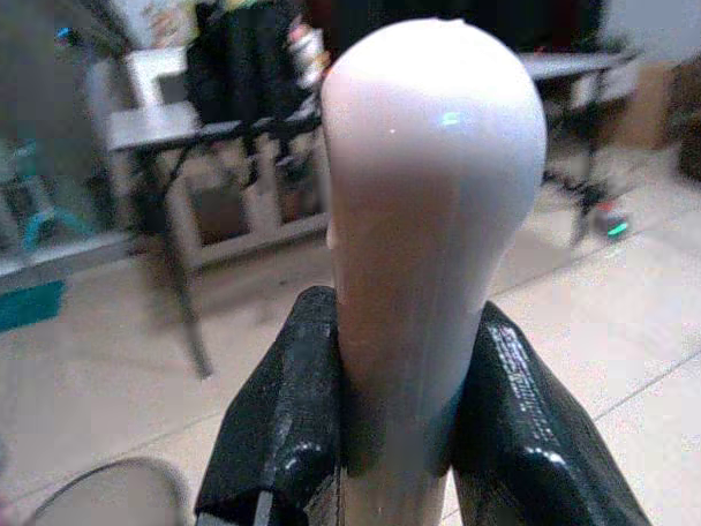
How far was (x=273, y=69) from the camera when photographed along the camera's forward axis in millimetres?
923

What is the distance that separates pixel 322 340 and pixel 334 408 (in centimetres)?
1.0

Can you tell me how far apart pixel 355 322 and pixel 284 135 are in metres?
0.95

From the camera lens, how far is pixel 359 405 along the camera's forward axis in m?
0.07

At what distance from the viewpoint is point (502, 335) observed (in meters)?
0.07

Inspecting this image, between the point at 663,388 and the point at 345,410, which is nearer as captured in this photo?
the point at 345,410

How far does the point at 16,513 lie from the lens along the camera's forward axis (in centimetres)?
89.7

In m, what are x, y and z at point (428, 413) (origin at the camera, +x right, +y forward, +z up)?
(0.011, 0.066, -0.021)

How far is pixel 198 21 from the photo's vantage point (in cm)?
95.0

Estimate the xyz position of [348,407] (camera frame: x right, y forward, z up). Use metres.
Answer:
(0.000, 0.070, -0.022)

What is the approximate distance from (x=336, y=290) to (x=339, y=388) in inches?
0.55

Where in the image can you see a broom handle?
[430,187]

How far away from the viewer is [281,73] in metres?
0.97

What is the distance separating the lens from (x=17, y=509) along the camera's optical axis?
35.78 inches

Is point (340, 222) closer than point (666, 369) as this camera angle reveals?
Yes

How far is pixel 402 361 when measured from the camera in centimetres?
6.1

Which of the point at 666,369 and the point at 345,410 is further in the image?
the point at 666,369
